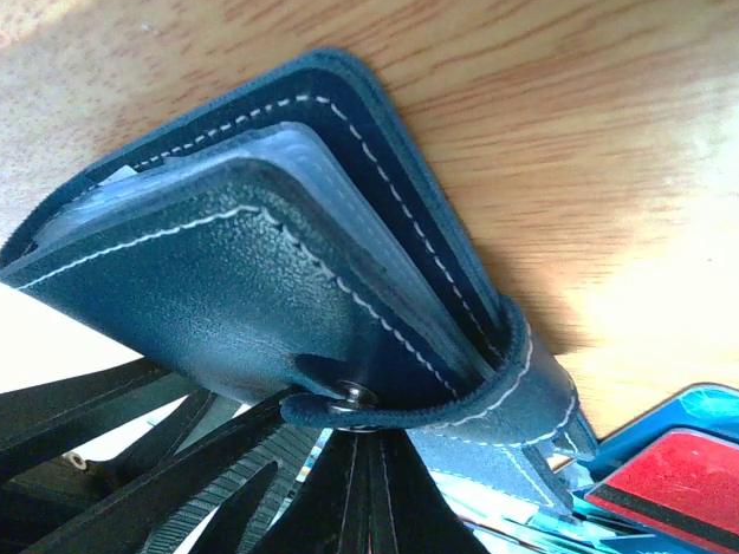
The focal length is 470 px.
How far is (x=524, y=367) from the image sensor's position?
2.36 inches

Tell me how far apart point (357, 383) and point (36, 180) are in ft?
0.27

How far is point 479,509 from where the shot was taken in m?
0.20

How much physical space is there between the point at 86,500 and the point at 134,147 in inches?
3.83

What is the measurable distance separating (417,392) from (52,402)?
0.269ft

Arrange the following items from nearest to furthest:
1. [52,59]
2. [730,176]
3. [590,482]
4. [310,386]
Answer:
[730,176], [52,59], [310,386], [590,482]

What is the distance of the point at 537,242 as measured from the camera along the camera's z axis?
0.187 ft

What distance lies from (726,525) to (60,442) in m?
0.15

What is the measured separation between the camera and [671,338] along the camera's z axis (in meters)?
0.06

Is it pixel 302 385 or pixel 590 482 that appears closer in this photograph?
pixel 302 385

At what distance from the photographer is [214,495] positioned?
0.09 metres

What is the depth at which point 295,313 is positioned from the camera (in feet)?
0.20

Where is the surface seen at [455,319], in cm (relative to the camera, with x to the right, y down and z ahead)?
(1.2, 0.6, 6.4)

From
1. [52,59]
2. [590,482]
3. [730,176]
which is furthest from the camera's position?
[590,482]

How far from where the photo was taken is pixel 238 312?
65 millimetres

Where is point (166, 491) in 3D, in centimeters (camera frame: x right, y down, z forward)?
(-3.7, 4.0, 8.5)

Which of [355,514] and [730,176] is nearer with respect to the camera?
[730,176]

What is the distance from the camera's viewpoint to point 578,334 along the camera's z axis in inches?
2.78

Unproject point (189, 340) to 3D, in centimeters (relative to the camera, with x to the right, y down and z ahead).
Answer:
(-3.1, 1.1, 8.0)

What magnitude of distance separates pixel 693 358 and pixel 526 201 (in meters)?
0.04

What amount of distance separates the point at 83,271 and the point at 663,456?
0.11m

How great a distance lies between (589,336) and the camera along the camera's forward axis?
7.0cm

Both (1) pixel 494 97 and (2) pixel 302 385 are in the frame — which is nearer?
(1) pixel 494 97
